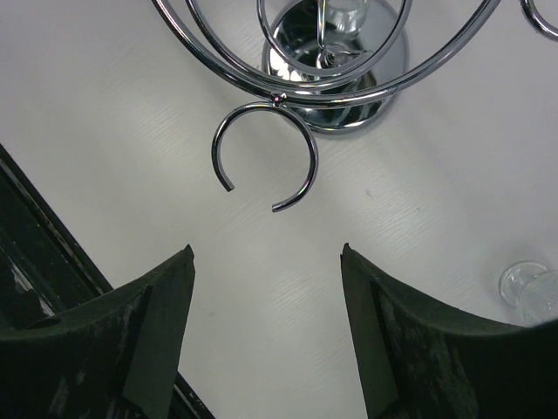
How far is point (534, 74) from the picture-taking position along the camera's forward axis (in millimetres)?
335

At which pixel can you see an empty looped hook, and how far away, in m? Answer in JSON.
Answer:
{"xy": [266, 157], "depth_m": 0.377}

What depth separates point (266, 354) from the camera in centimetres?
41.7

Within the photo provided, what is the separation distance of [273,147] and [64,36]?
0.266m

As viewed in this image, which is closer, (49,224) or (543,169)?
(543,169)

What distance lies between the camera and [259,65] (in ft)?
1.183

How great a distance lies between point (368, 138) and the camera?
0.362 m

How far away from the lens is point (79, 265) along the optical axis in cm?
42.4

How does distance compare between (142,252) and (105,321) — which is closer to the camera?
(105,321)

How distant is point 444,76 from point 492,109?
0.059 metres

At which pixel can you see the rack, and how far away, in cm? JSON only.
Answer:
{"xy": [336, 52], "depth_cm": 32.8}

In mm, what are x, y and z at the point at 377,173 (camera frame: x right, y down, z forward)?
(103, -41, 367)

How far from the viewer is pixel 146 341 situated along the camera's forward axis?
0.095 metres

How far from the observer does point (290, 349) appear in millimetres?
413

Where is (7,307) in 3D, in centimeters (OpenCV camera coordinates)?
(-36.0, 12.6, 44.4)

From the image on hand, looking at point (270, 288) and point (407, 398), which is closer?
point (407, 398)

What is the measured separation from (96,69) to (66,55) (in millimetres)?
38

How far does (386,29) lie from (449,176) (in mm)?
161

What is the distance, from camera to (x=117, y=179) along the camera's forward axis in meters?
0.400
